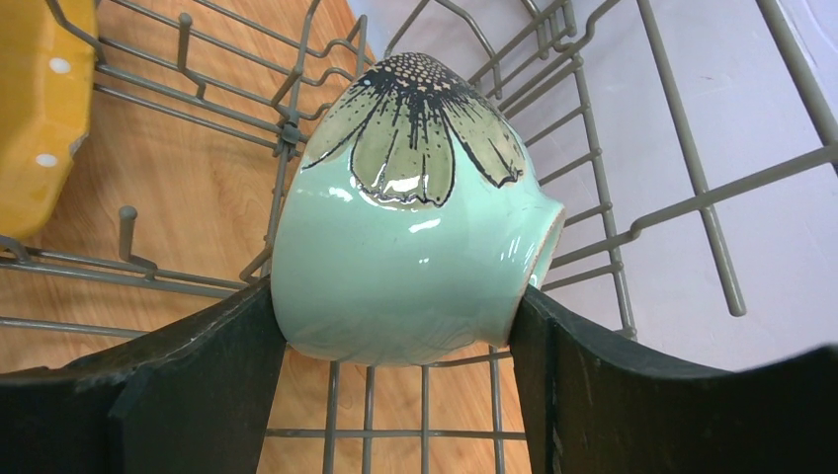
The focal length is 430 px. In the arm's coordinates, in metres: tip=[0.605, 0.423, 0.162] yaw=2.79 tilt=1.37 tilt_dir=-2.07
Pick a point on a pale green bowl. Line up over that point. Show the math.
Pale green bowl: at (423, 222)
Spot straight below the gripper: (397, 285)
Error right in the image ≈ -0.019 m, after correcting for the viewing angle (in raw pixels, the point is right of the landing spot)
Error up in the image ≈ 0.002 m
Image right, in the arm's axes = (cos(yaw), sin(yaw)) = (cos(2.79), sin(2.79)) = (-0.939, 0.344)
Image up, in the arm's axes = (-sin(yaw), cos(yaw)) = (-0.344, -0.939)
Move = error right × image right + error up × image up = -0.019 × (-0.939, 0.344) + 0.002 × (-0.344, -0.939) = (0.017, -0.008) m
Target = tip + move = (0.605, 0.423) + (0.017, -0.008) = (0.622, 0.415) m
Length of the move = √(0.017² + (-0.008)²) = 0.019 m
Lined up before moving (within 0.02 m)? 0.019 < 0.02, so yes
